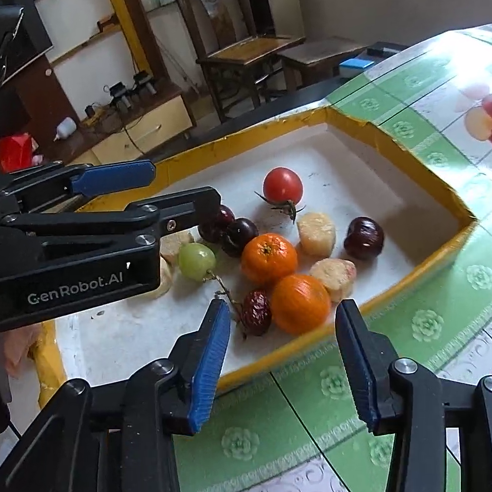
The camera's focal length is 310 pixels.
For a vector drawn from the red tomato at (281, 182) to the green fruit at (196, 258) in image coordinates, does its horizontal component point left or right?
left
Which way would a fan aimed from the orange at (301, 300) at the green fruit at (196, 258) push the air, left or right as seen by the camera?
left
